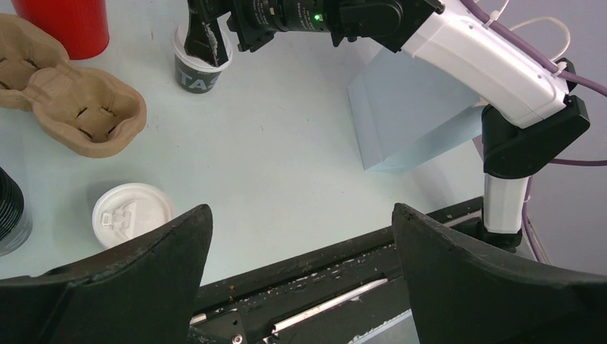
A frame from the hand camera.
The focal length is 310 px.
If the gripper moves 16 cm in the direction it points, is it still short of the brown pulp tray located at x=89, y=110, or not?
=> Yes
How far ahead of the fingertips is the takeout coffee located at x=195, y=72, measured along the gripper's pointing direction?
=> The takeout coffee located at x=195, y=72: 34.1 cm.
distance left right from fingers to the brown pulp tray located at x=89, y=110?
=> 29.4 cm to the left, roughly.
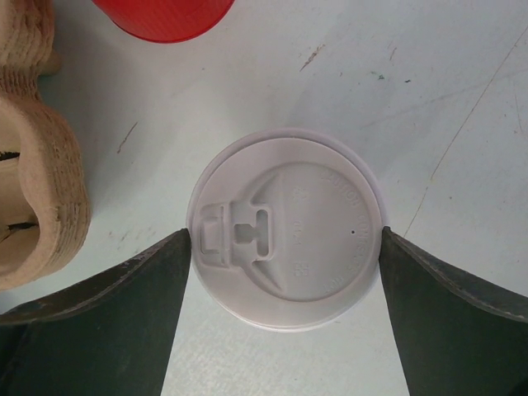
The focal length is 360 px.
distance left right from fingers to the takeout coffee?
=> 0.2 cm to the right, roughly.
